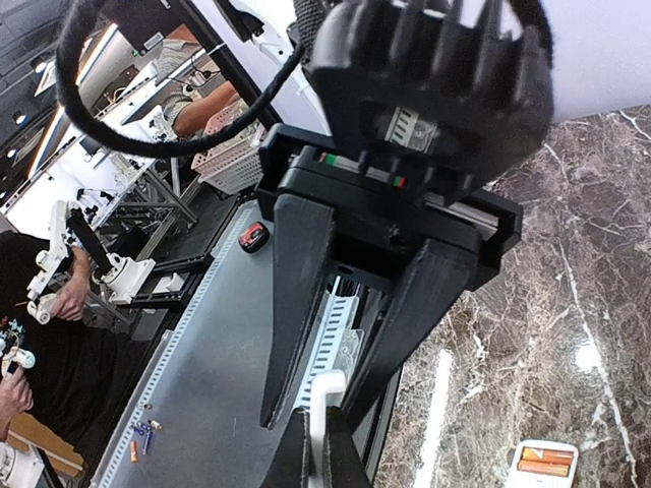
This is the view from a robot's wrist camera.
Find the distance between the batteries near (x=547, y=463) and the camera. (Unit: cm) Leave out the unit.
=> 19.5
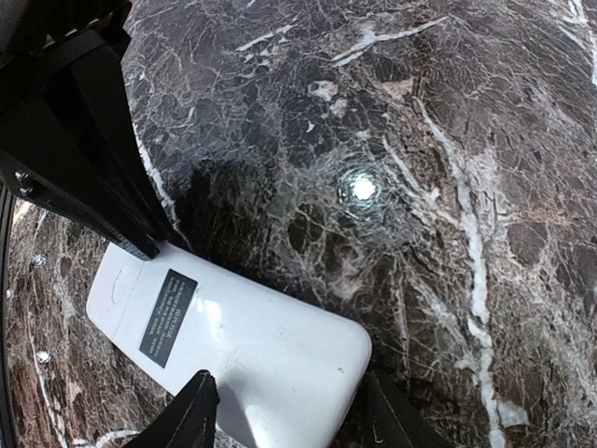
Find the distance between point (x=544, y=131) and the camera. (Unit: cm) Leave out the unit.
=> 9.8
